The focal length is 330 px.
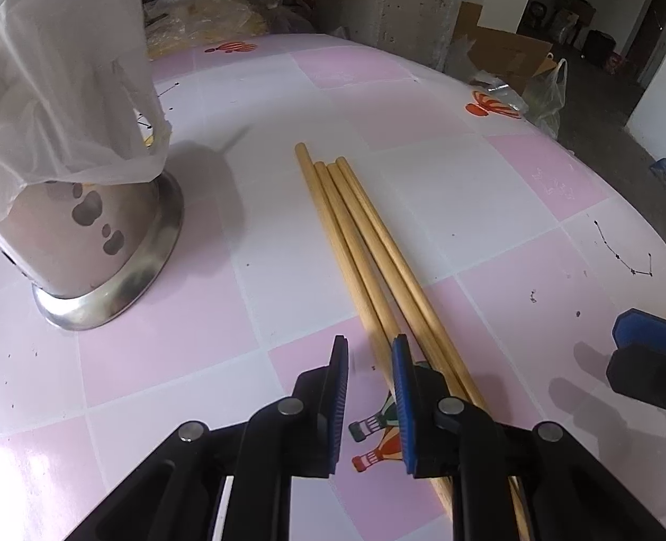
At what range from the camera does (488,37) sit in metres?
0.562

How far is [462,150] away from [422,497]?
0.219 m

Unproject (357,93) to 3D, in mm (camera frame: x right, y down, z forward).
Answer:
(17, -150, 246)

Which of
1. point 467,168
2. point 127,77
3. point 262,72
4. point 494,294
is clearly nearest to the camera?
point 127,77

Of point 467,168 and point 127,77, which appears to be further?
point 467,168

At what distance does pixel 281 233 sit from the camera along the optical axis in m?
0.167

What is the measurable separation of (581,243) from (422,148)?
0.131 m

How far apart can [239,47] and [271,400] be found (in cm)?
36.2

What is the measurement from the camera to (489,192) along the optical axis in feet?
0.626

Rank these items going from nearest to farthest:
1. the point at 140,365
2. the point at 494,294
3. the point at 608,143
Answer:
the point at 140,365 < the point at 494,294 < the point at 608,143

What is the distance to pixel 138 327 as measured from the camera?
13.6cm

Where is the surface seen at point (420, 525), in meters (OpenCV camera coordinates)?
(0.031, 0.102, 0.096)

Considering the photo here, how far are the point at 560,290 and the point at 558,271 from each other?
0.014m

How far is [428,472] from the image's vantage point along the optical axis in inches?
2.56

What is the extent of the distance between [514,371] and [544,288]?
5.6cm

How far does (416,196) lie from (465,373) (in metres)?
0.107

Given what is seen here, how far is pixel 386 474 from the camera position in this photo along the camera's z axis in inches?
4.28

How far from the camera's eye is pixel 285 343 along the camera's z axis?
13.7cm

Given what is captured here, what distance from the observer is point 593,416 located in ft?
0.376

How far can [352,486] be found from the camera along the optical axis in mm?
106

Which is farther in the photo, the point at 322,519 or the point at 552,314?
the point at 552,314

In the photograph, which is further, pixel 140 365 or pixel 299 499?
pixel 140 365

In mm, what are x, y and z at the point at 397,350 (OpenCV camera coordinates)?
(22, 28, 109)
